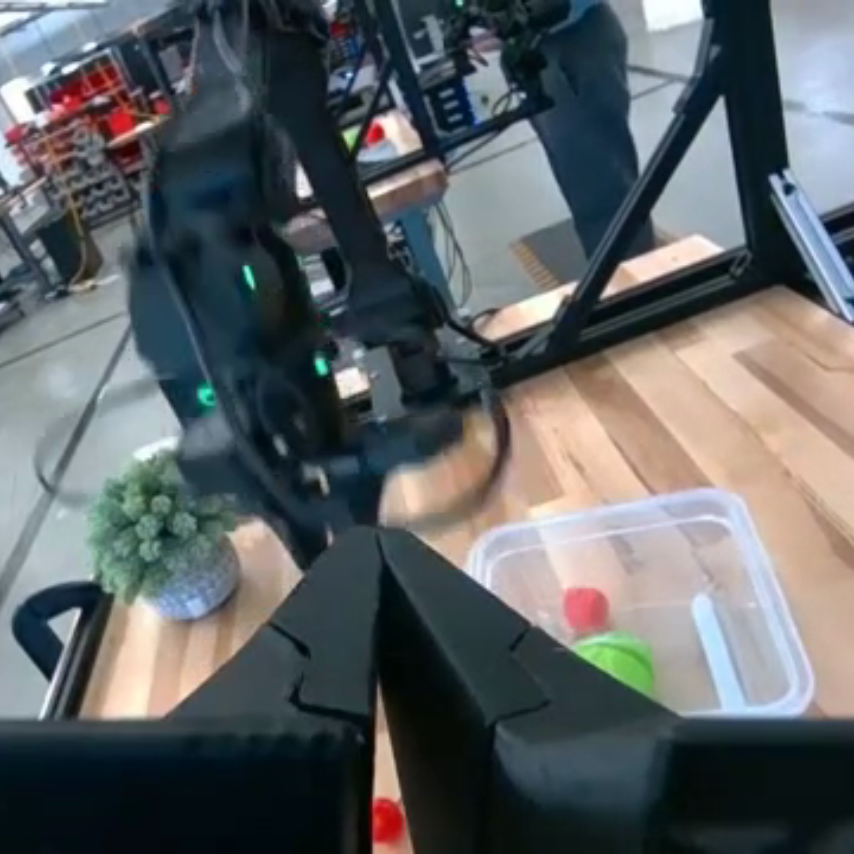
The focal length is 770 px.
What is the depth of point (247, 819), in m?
0.036
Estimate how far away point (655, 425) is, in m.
0.639
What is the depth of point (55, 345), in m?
4.409
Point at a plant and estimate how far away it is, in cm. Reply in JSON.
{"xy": [160, 525], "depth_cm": 61.2}
